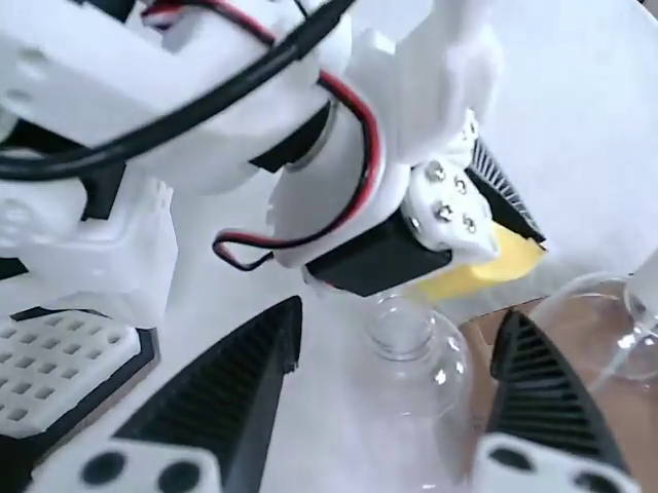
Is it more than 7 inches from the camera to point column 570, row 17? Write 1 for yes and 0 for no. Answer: 1
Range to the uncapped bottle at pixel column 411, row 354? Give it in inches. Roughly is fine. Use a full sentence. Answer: The distance between the lens and the uncapped bottle at pixel column 411, row 354 is 9 inches.
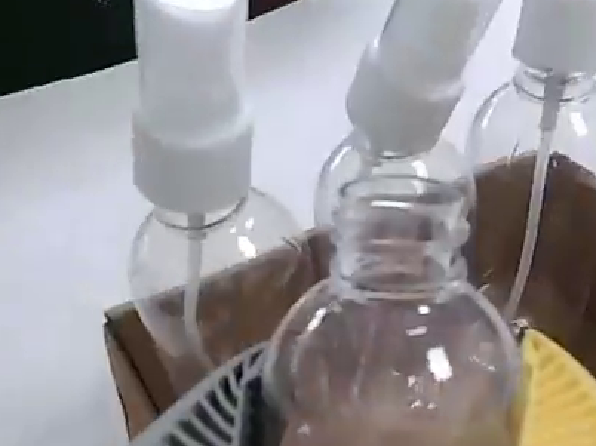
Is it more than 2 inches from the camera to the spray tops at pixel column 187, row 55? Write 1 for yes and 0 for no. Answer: 1
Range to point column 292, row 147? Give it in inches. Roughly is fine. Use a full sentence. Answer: The distance between the lens and point column 292, row 147 is 13 inches.
